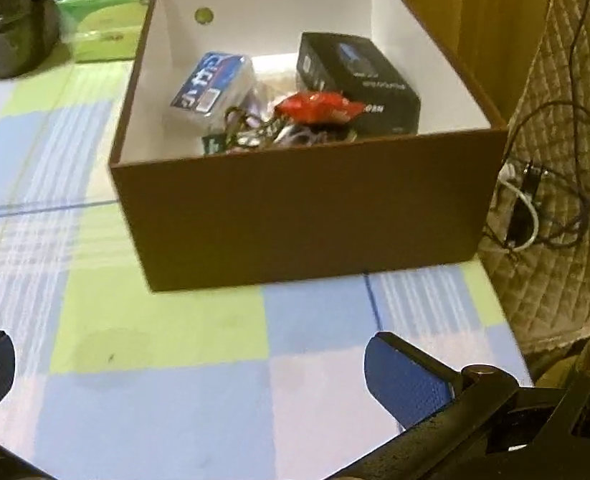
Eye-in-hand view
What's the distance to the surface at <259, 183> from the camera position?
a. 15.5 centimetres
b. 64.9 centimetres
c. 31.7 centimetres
c
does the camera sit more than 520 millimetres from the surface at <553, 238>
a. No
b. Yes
b
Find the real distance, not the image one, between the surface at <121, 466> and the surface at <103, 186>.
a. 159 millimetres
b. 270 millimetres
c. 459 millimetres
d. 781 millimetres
b
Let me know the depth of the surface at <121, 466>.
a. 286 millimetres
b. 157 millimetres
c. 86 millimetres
a
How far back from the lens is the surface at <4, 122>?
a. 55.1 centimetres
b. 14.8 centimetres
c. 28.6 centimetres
a
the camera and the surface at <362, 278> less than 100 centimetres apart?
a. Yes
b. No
a
